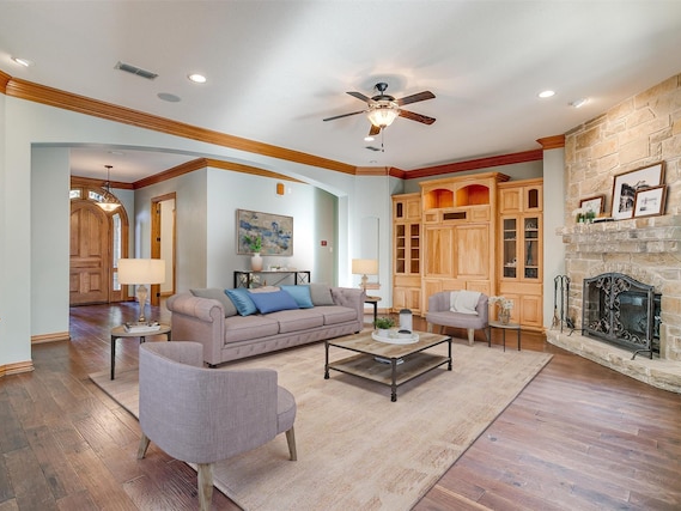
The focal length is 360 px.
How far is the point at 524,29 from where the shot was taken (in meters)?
2.73

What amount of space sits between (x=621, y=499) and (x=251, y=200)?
683 centimetres

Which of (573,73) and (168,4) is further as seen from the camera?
(573,73)

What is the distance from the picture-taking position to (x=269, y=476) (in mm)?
2057

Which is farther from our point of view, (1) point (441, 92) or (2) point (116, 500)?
(1) point (441, 92)

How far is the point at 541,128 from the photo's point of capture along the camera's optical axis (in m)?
5.02

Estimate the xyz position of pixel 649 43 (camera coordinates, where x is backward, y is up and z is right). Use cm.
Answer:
(-298, 179, 260)

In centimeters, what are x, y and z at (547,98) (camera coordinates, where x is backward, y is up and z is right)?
(-401, 177, 233)

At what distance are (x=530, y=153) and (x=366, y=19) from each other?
15.2ft

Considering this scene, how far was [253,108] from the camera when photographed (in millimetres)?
4301

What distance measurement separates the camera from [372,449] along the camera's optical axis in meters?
2.34

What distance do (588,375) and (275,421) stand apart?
3437mm

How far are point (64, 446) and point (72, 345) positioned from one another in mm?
3125

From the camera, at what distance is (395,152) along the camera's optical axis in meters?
6.29

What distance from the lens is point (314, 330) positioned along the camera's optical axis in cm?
479

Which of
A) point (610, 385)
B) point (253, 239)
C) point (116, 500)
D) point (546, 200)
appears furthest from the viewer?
point (253, 239)

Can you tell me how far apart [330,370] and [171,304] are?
2044mm

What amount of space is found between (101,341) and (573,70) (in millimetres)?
6539

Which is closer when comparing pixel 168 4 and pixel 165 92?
pixel 168 4

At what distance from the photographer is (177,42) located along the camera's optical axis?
2999 mm

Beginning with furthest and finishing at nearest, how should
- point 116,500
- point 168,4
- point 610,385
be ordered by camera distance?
point 610,385 > point 168,4 > point 116,500

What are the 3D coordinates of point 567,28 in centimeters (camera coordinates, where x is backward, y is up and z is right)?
(-273, 175, 175)

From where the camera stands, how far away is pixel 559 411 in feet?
9.47
